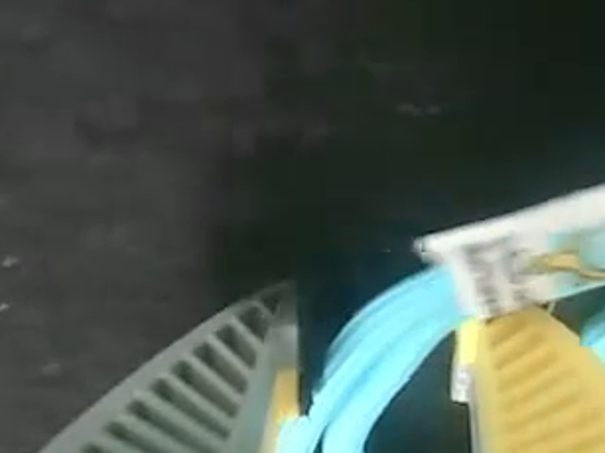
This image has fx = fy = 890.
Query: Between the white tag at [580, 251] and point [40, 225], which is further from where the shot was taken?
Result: point [40, 225]
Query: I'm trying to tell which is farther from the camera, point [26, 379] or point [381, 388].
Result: point [26, 379]
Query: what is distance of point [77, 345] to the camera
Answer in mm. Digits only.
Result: 155
